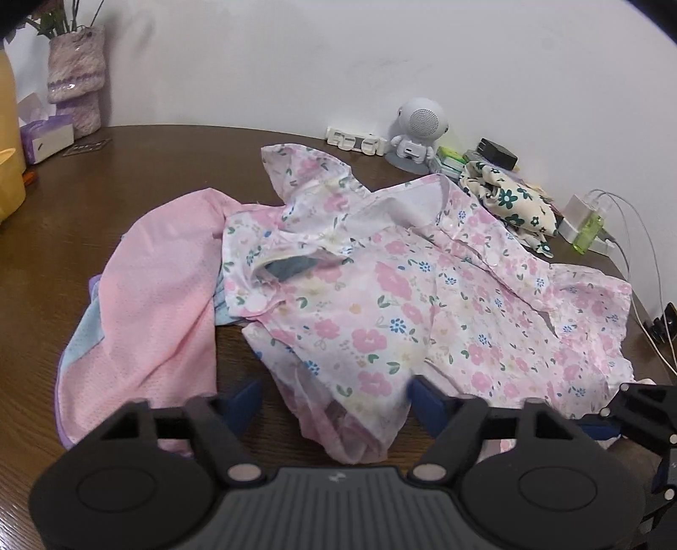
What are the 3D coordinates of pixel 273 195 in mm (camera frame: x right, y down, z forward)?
(-73, -127, 337)

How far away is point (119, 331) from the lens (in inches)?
5.80

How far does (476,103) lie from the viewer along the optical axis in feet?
1.48

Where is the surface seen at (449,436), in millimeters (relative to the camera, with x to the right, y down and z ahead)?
(30, 34, 75)

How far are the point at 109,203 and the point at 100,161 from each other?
0.16 meters

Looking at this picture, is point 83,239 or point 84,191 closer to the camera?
point 83,239

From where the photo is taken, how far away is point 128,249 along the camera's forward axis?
18.2 cm

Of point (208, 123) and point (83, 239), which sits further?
point (208, 123)

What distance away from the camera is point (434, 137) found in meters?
0.45

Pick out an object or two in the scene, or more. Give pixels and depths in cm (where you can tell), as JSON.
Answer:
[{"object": "power strip", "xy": [356, 142], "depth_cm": 49.3}, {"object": "fuzzy vase", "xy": [76, 76]}, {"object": "plain pink garment", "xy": [161, 305], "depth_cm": 16.6}, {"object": "cream floral cloth", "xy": [508, 203], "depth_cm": 36.9}, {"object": "white robot speaker", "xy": [417, 131], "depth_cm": 44.7}, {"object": "brown table", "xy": [127, 191], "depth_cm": 29.5}]

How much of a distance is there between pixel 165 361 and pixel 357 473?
0.13m

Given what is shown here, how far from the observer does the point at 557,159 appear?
503mm

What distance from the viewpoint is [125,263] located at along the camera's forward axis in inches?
6.82

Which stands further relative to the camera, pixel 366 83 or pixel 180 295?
pixel 366 83

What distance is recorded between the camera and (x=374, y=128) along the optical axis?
0.51 meters

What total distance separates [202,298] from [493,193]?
393 millimetres

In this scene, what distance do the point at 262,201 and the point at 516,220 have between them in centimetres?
34.3

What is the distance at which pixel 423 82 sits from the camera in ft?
1.44
